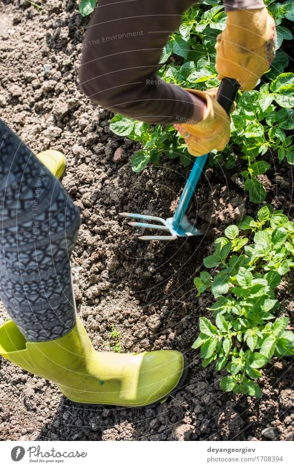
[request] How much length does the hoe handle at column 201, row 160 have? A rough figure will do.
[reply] I make the hoe handle at column 201, row 160 about 0.3 m.
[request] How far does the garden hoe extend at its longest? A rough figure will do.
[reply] Estimated 0.4 m.
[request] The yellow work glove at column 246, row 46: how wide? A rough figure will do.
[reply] Just about 0.1 m.
